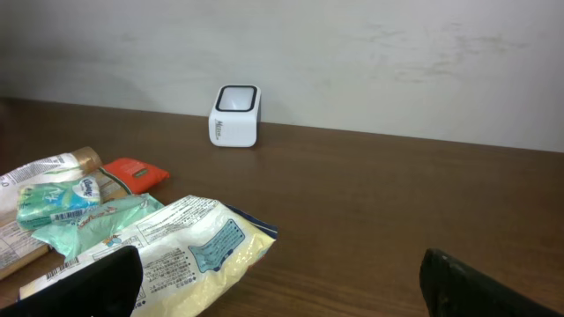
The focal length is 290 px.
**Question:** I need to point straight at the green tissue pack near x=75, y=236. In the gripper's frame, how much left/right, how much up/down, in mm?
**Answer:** Left by 208 mm and down by 121 mm.

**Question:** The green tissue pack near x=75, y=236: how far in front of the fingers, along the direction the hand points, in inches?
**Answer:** About 6.1 in.

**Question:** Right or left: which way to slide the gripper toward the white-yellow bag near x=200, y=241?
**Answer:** Left.

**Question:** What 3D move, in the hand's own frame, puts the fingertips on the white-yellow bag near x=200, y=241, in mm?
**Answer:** Left by 83 mm, down by 131 mm and forward by 160 mm.

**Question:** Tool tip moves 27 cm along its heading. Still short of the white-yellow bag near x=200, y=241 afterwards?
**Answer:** No.

